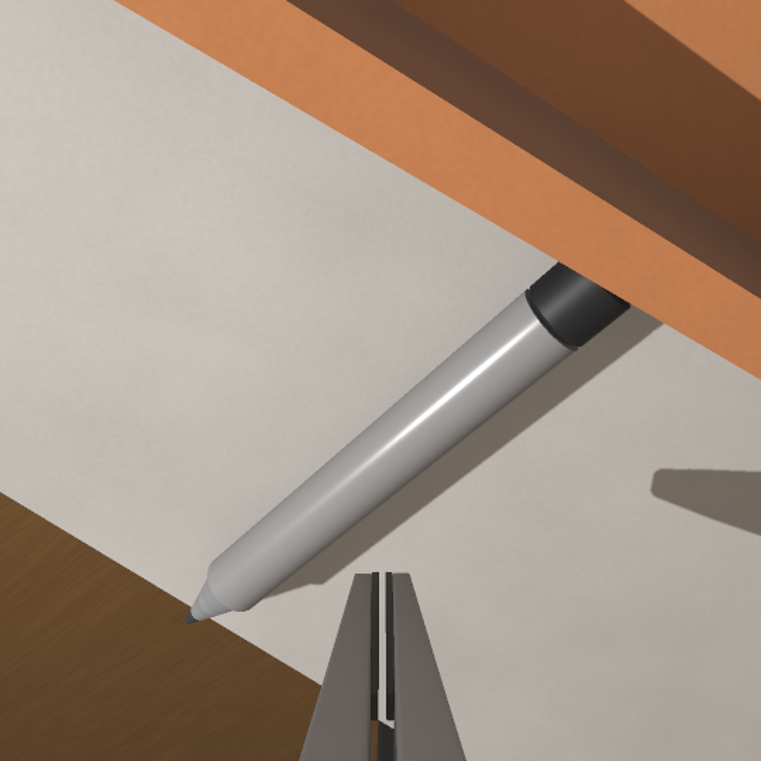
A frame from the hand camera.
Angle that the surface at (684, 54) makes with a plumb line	90°
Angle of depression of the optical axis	54°
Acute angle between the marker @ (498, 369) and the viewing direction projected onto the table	39°
